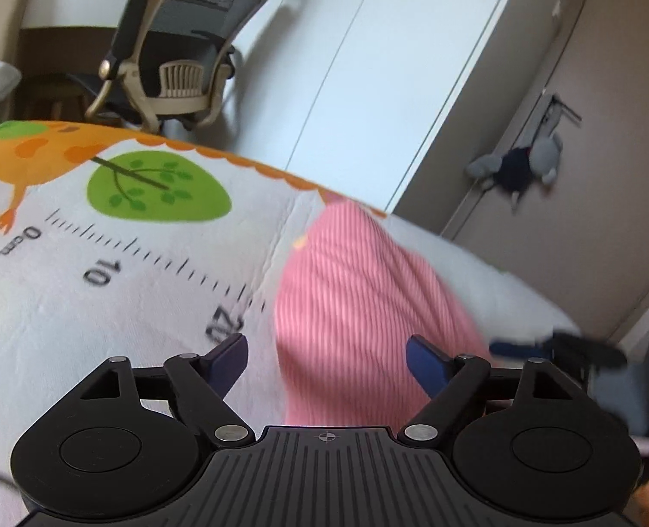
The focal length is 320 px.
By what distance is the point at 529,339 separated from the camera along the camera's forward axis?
350mm

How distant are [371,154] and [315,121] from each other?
0.729ft

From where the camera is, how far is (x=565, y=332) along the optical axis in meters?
0.228

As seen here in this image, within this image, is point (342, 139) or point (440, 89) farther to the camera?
point (342, 139)

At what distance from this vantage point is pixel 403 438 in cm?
6.0

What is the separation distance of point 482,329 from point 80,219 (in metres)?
0.414

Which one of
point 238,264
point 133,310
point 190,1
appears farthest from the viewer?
point 190,1

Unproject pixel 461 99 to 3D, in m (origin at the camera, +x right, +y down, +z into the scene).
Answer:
(0.314, -0.376, 0.620)

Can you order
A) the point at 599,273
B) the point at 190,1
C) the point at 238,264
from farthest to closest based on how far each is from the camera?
the point at 599,273 > the point at 190,1 > the point at 238,264

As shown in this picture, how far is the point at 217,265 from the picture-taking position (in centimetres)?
23.9

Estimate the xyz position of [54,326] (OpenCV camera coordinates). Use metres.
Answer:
(-0.161, 0.038, 0.138)

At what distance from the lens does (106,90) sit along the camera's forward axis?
61.7 centimetres

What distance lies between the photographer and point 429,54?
1.996 feet

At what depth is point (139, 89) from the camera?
0.653 meters

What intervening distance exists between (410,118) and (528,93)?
0.641m

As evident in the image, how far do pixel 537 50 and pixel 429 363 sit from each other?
115.3 centimetres

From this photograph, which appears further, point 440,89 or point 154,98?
point 154,98

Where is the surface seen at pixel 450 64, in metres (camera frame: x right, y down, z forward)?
(0.283, -0.448, 0.585)

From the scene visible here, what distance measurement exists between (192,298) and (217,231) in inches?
3.32

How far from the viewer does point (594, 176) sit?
76.9 centimetres

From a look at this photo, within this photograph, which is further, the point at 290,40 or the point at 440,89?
the point at 290,40

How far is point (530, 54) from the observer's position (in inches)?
27.47

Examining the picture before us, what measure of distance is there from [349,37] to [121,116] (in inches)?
26.78
